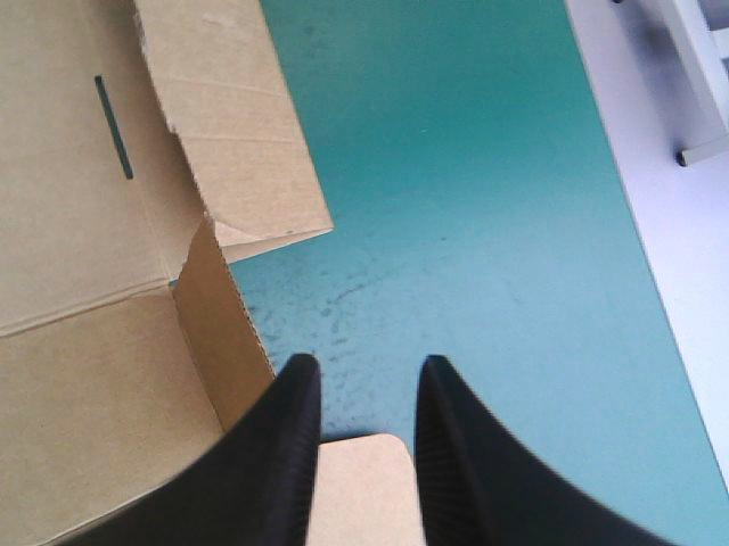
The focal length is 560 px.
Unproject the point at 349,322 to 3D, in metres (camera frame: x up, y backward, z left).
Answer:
(-0.048, -0.358, 0.009)

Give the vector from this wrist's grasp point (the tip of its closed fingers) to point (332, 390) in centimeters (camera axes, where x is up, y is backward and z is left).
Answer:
(-5.6, -22.2, 2.0)

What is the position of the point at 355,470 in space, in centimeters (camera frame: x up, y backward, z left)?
(-13.5, -33.9, 0.4)

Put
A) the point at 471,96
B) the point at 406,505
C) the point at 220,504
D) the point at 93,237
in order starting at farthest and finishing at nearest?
the point at 471,96
the point at 406,505
the point at 93,237
the point at 220,504

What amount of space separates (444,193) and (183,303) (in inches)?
7.89

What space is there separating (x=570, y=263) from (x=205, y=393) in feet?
0.95

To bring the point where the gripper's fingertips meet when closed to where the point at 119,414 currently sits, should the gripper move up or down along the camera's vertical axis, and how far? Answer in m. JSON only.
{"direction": "down", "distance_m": 0.055}

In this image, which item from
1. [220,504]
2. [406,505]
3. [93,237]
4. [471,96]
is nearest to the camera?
[220,504]

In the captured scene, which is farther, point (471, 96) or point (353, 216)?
point (471, 96)

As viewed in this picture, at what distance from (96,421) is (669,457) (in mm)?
411

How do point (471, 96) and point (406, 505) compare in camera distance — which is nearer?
point (406, 505)

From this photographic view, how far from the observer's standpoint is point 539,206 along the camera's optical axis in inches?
17.42

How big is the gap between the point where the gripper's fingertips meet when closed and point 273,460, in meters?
0.05

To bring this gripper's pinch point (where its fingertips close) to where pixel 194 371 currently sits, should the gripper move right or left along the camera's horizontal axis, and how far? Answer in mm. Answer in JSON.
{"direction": "left", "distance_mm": 95}

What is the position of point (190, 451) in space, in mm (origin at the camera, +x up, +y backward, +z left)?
(-110, -303, 92)

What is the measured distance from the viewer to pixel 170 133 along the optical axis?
1.098ft

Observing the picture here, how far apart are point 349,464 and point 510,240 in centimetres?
20.0

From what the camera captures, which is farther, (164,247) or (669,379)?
(669,379)

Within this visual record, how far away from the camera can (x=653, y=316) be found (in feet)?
1.54

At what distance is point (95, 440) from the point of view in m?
0.29

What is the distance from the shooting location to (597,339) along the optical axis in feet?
1.44

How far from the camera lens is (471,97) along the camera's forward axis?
1.431ft

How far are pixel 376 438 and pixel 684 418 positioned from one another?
275 mm

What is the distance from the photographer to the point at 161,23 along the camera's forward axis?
0.34 m

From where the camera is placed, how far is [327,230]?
364 mm

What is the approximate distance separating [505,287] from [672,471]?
0.20 m

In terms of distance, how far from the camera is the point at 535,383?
0.41m
